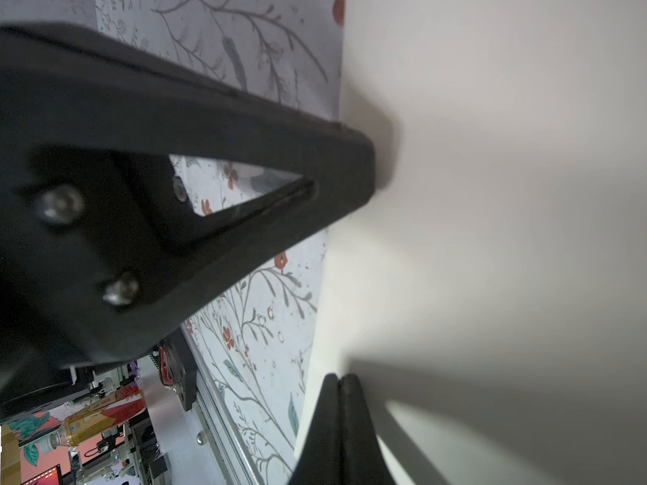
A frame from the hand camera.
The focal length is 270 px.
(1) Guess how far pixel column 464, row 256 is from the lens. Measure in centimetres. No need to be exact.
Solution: 6
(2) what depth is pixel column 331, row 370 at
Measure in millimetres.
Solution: 105
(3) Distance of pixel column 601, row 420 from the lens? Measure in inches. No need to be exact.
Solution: 2
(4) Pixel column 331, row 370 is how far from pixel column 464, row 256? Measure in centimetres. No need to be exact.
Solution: 7
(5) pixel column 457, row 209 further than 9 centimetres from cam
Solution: No.
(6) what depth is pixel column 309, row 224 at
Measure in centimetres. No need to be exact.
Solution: 7
